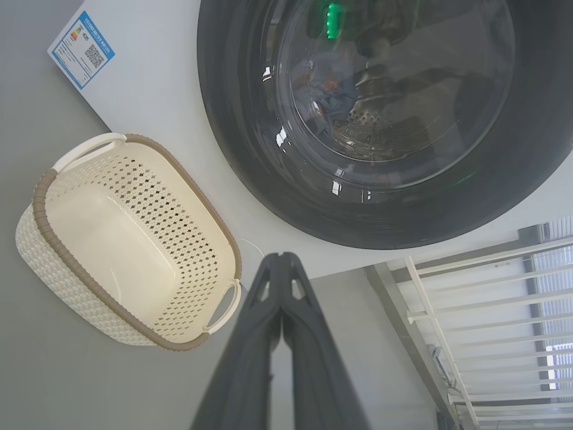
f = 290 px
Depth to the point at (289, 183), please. 17.6 in
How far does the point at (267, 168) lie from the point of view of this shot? 17.2 in
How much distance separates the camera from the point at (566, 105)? 11.5 in
